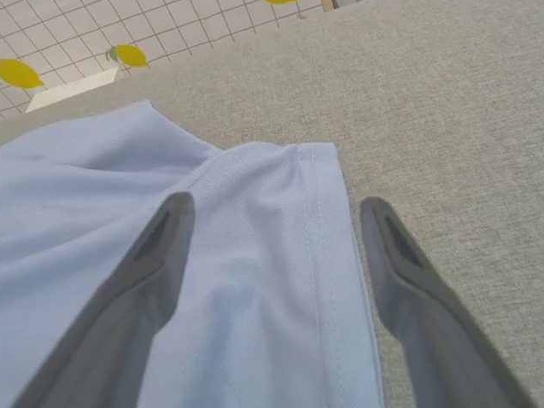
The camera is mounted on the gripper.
As far as I can tell, the point at (448, 375) is 7 cm from the camera.
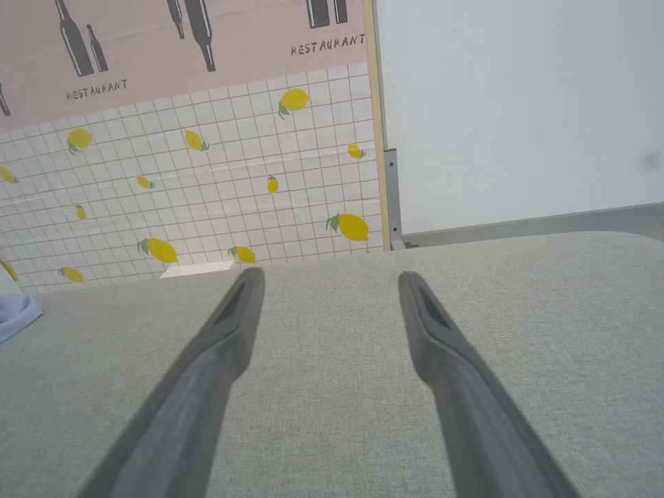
As far as I can tell, the point at (487, 293) is 34 cm from the camera.
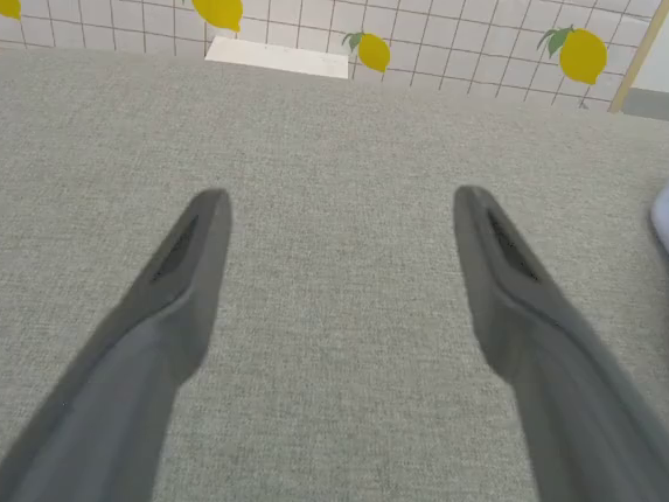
As far as I can tell, the point at (460, 362) is 23 cm from the camera.
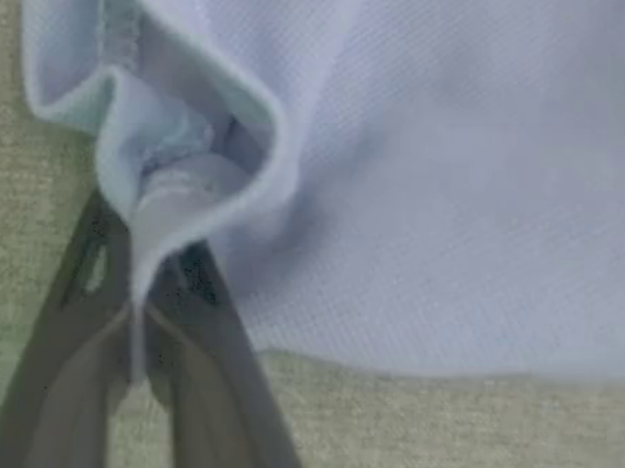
As far as I can tell, the point at (0, 193) is 10 cm from the camera.
